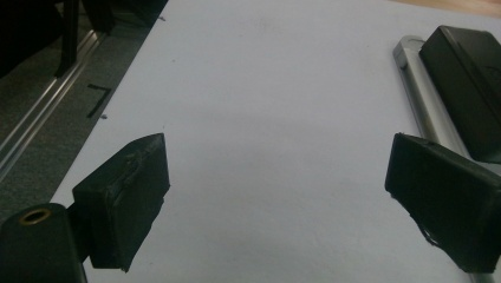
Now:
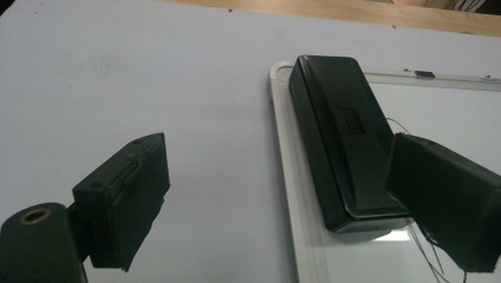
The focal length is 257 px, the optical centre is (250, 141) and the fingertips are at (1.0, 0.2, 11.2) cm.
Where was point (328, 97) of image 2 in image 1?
[472, 58]
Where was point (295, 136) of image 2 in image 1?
[432, 92]
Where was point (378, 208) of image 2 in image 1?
out of view
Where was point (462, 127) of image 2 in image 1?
out of view
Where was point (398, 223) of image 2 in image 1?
out of view
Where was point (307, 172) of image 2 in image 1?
[452, 126]
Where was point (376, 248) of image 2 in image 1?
out of view
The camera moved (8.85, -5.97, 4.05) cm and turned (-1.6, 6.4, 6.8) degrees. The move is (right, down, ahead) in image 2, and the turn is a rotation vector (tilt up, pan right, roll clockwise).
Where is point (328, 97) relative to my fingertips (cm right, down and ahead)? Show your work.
In image 1: (472, 58)
Lens distortion: small
With the camera's turn undone = (472, 58) rotated by (1.6, -6.4, -6.8) degrees = (418, 35)
Disparity in x = 418 - 328 = 90 px
Pixels from centre = 418 - 250 = 168 px
Depth = (focal length * move right - pixels from centre * move ahead) / disparity = (257 * 8.85 - 168 * 4.05) / 90 = (2274.45 - 680.4) / 90 = 1594.05 / 90 = 17.7 cm
Right of the camera = (x - centre x) * depth / focal length = (328 - 250) * 17.7 / 257 = 5.4 cm
Down from the camera = (y - centre y) * depth / focal length = (97 - 141) * 17.7 / 257 = -3.0 cm
From the fingertips = (right, down, depth) - fingertips = (5.4, -3.0, 17.7) - (1.0, 0.2, 11.2) = (4.4, -3.2, 6.5) cm
Between the fingers? no
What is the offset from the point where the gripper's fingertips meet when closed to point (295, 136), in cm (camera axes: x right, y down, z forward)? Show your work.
In image 1: (432, 92)
Lens distortion: small
With the camera's turn undone = (432, 92) rotated by (1.6, -6.4, -6.8) degrees = (386, 70)
Disparity in x = 386 - 295 = 91 px
Pixels from centre = 386 - 250 = 136 px
Depth = (focal length * move right - pixels from centre * move ahead) / disparity = (257 * 8.85 - 136 * 4.05) / 91 = (2274.45 - 550.8) / 91 = 1723.65 / 91 = 18.9 cm
Right of the camera = (x - centre x) * depth / focal length = (295 - 250) * 18.9 / 257 = 3.3 cm
Down from the camera = (y - centre y) * depth / focal length = (136 - 141) * 18.9 / 257 = -0.4 cm
From the fingertips = (right, down, depth) - fingertips = (3.3, -0.4, 18.9) - (1.0, 0.2, 11.2) = (2.3, -0.6, 7.7) cm
Between the fingers? no
